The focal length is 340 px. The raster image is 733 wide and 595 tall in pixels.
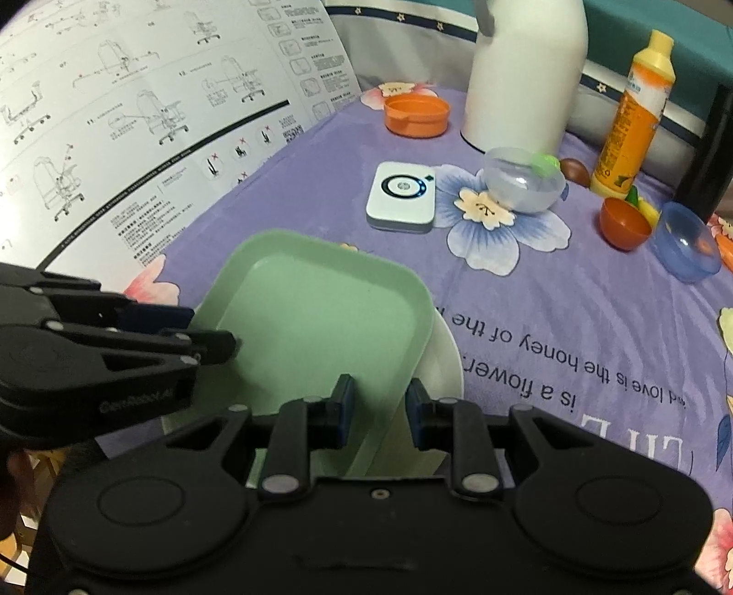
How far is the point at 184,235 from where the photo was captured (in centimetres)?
31.1

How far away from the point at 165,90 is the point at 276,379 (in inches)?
15.37

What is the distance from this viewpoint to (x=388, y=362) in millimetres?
166

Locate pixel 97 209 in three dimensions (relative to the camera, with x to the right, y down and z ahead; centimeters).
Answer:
(-29.9, -9.9, 26.0)

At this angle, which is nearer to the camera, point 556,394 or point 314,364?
point 314,364

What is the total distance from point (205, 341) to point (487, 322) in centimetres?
18.9

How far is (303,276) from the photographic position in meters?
0.194

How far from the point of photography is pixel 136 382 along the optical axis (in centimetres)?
8.9

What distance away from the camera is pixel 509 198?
0.309 metres

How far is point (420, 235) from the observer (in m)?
0.298

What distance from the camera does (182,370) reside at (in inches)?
4.39

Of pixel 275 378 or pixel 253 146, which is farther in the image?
pixel 253 146

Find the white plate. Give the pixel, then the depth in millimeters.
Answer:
(442,362), 202 millimeters

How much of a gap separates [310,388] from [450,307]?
4.98 inches

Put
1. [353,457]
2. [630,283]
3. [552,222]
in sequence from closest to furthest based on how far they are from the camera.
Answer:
[353,457] → [630,283] → [552,222]

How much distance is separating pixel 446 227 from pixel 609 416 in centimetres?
21.5

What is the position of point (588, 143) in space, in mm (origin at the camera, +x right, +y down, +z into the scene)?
(338, -257, 430)

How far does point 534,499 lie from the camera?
0.048 meters
